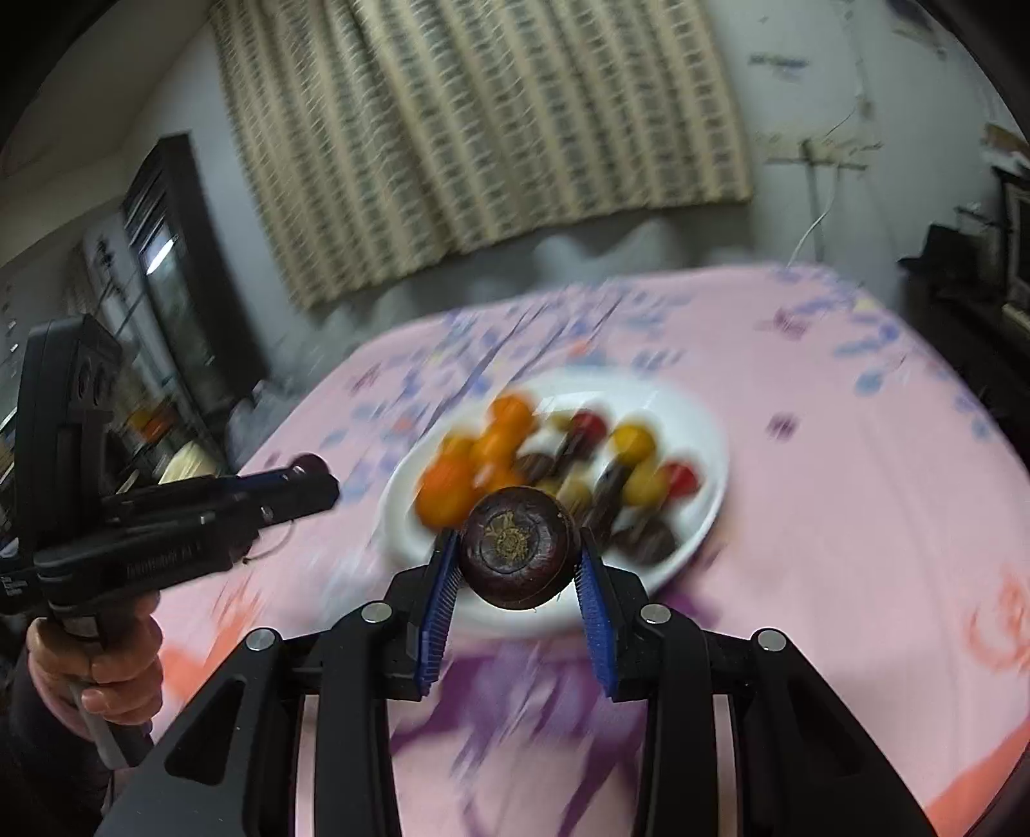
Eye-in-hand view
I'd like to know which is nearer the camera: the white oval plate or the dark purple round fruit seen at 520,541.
dark purple round fruit
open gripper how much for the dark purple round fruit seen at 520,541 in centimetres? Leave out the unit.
3.5
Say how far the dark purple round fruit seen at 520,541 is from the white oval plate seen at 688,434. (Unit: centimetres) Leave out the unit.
20.8
